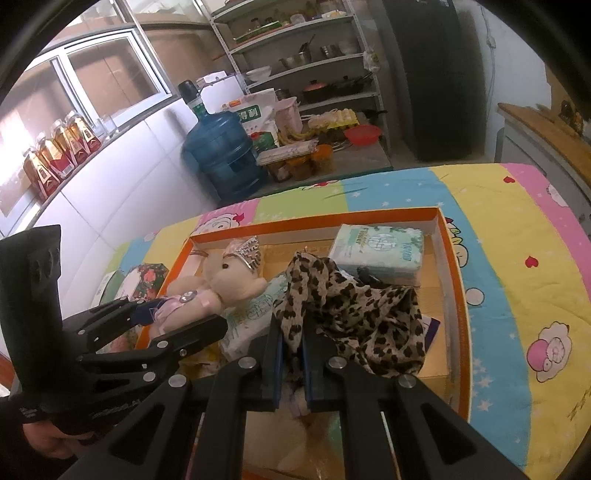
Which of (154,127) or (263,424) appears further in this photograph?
(154,127)

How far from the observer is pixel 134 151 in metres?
0.592

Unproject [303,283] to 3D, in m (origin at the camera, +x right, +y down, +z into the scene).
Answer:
(0.005, 0.011, 0.104)

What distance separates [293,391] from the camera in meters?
0.118

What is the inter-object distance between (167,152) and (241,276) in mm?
875

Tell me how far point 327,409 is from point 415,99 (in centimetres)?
180.9

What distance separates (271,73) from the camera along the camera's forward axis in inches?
55.56

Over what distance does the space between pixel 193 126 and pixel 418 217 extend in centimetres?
111.1

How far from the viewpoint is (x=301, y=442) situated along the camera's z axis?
96 millimetres

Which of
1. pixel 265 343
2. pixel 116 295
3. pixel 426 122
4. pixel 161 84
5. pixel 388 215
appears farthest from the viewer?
pixel 426 122

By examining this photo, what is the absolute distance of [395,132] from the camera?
169.0cm

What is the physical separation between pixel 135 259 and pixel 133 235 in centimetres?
26.6

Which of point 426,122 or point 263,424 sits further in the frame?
point 426,122

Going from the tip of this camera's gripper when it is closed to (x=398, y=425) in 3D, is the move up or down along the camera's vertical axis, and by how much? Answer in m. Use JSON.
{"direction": "down", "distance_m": 0.017}

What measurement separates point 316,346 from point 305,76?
83.53 inches

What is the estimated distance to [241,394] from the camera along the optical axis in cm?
6.4

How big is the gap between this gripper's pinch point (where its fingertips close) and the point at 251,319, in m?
0.039

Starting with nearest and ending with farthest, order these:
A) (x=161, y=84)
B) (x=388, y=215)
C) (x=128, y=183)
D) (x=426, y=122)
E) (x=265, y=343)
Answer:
(x=265, y=343), (x=388, y=215), (x=128, y=183), (x=161, y=84), (x=426, y=122)

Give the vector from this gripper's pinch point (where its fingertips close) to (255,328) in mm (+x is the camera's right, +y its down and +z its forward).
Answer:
(-27, 12, 20)

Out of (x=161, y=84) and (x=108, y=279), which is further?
(x=161, y=84)

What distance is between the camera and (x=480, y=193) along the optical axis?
19.8 cm

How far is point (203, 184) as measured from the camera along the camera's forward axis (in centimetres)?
96.1

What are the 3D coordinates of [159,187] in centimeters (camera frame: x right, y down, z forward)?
(-49.7, -26.5, 71.1)

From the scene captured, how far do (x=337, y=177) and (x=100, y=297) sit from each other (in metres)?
0.834

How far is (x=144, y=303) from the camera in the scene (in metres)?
0.156

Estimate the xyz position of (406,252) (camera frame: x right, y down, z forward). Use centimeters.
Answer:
(8.5, -0.5, 15.6)

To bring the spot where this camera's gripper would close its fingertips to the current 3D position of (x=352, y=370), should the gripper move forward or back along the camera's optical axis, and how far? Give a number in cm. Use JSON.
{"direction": "back", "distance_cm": 5.5}
